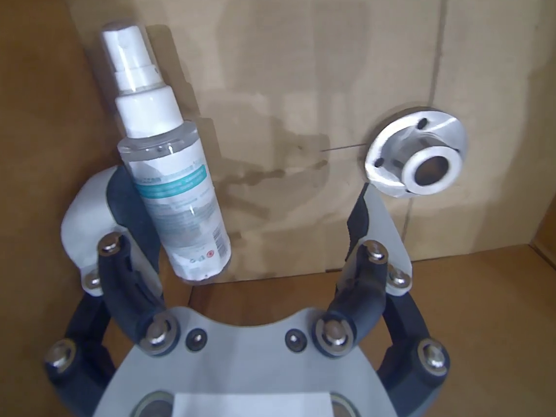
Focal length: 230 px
To have a horizontal scan of the image reach the round metal flange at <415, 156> only after the spray bottle at <162, 152>, should it begin at the right or left edge? -> left
If the round metal flange tows the spray bottle at <162, 152> behind it, which way is the pair heading in the image, left or right? -> right
